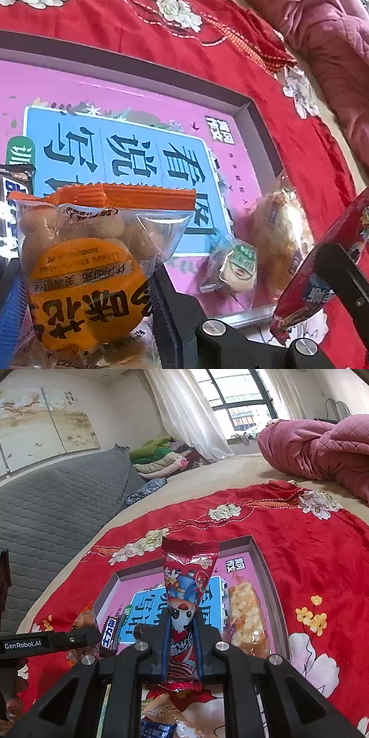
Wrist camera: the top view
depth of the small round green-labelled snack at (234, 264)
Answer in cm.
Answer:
21.9 centimetres.
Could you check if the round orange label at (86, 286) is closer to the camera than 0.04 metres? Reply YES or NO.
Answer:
NO.
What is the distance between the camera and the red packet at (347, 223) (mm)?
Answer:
165 millimetres.
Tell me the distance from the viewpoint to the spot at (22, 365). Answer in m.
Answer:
0.089 metres.
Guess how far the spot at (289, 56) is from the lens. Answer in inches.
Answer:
20.3 inches.
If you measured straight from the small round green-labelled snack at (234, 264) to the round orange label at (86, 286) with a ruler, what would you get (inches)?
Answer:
5.7 inches.
